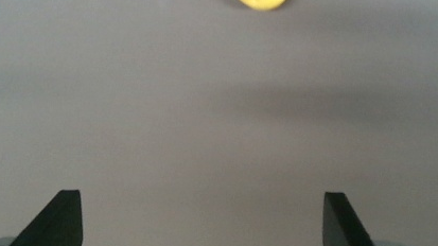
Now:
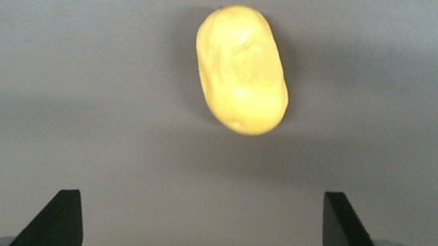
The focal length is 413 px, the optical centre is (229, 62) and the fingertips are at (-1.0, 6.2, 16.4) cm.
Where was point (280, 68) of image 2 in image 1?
out of view
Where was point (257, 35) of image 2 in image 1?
out of view
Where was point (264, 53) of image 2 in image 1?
out of view
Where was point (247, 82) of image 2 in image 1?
out of view
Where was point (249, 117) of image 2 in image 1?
out of view
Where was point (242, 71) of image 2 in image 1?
out of view
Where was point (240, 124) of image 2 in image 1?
[256, 0]
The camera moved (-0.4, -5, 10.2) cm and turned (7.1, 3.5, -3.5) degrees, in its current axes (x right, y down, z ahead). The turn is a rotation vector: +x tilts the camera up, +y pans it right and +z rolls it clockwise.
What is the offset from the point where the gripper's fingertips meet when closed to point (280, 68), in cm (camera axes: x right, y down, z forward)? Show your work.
Same point in image 1: out of view, so can't triangulate
Depth by eye: about 27.2 cm
Right of the camera = (x - centre x) * depth / focal length = (280 - 229) * 27.2 / 413 = 3.4 cm
Down from the camera = (y - centre y) * depth / focal length = (68 - 62) * 27.2 / 413 = 0.4 cm
Offset = (right, down, depth) - fingertips = (3.4, 0.4, 27.2) - (-1.0, 6.2, 16.4) = (4.4, -5.8, 10.8) cm
Would closing now pinch that exact spot? no
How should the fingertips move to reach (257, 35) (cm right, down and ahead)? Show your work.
Same point in image 1: out of view, so can't triangulate
Depth by eye: about 26.0 cm
Right of the camera = (x - centre x) * depth / focal length = (257 - 229) * 26.0 / 413 = 1.8 cm
Down from the camera = (y - centre y) * depth / focal length = (35 - 62) * 26.0 / 413 = -1.7 cm
Offset = (right, down, depth) - fingertips = (1.8, -1.7, 26.0) - (-1.0, 6.2, 16.4) = (2.8, -7.9, 9.6) cm
Would closing now pinch that exact spot? no
